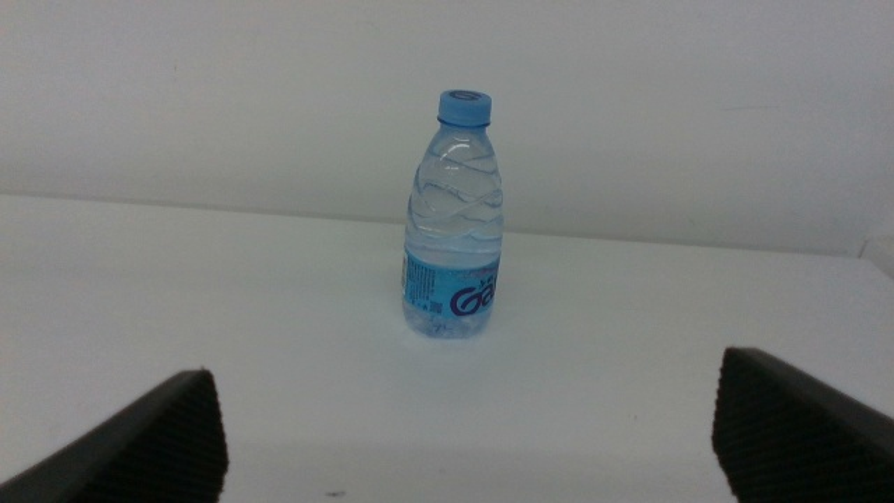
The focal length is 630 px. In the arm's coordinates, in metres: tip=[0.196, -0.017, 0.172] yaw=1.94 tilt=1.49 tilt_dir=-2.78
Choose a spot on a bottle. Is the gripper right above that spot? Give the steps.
Bottle: at (454, 222)
Where the gripper would land: below the picture
Gap right in the picture ≈ 0.006 m
Gap up in the picture ≈ 0.265 m
Picture right, in the arm's axes = (cos(yaw), sin(yaw)) = (cos(1.94), sin(1.94)) = (-0.361, 0.933)
Picture up, in the arm's axes = (-sin(yaw), cos(yaw)) = (-0.933, -0.361)
Move = gap right * picture right + gap up * picture up = 0.006 * (-0.361, 0.933) + 0.265 * (-0.933, -0.361) = (-0.249, -0.090) m
Goal = tip + move = (0.196, -0.017) + (-0.249, -0.090) = (-0.053, -0.107) m
Length of the move = sqrt((-0.249)^2 + (-0.090)^2) = 0.265 m
Lined up (within 0.02 m)? 0.265 >= 0.02, so no
